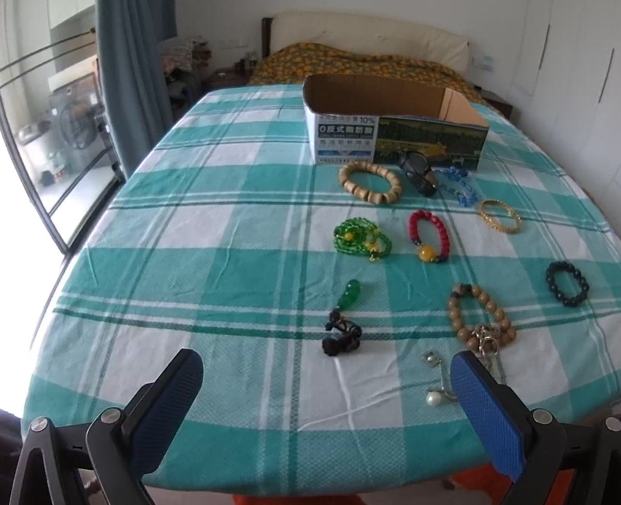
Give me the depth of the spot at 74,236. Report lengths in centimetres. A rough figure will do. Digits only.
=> 135
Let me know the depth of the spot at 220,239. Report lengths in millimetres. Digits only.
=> 306
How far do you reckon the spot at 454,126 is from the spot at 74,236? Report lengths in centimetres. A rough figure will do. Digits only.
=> 189
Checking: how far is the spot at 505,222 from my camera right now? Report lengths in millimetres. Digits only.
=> 337
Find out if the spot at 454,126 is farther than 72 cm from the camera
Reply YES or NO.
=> NO
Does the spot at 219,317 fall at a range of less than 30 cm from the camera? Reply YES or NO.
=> YES
